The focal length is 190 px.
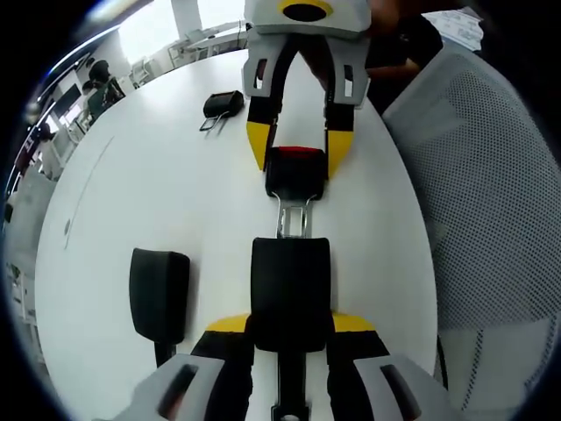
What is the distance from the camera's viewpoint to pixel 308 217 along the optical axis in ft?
0.50

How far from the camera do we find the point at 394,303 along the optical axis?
12.3cm

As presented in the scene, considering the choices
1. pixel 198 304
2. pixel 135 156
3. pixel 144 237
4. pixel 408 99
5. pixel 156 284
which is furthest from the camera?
pixel 135 156

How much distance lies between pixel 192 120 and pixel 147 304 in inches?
9.71

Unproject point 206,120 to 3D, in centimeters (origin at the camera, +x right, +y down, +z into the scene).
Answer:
(-11.4, -14.2, 21.0)

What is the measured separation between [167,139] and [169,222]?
5.63 inches

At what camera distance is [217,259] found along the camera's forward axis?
140 mm

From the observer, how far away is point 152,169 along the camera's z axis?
0.602 feet

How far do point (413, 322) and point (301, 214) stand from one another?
136 millimetres

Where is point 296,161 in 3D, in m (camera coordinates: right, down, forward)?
(0.007, -0.052, 0.150)

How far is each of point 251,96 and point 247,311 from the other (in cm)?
16.9

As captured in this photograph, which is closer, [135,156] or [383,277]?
[383,277]

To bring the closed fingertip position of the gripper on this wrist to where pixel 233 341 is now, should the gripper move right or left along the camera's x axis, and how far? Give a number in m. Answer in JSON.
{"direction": "left", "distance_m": 0.029}

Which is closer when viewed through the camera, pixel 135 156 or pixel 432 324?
pixel 432 324

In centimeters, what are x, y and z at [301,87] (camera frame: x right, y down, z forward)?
(2.1, -22.1, 24.1)

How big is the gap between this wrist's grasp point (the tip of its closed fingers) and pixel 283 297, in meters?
0.02

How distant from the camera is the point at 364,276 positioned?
0.435ft

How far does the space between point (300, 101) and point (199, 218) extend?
20.6 cm

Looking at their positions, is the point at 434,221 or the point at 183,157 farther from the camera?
the point at 183,157

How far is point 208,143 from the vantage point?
19.3cm

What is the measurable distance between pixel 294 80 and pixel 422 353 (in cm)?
41.0

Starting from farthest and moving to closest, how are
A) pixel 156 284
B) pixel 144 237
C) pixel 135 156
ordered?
pixel 135 156 > pixel 144 237 > pixel 156 284

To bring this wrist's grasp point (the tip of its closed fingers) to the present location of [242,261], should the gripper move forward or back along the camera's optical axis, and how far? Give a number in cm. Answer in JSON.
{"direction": "forward", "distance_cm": 2.4}

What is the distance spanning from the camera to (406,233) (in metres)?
0.14

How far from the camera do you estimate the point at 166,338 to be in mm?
96

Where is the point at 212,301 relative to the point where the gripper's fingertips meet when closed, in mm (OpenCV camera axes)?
(-63, 2, 12)

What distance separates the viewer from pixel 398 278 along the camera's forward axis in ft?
0.43
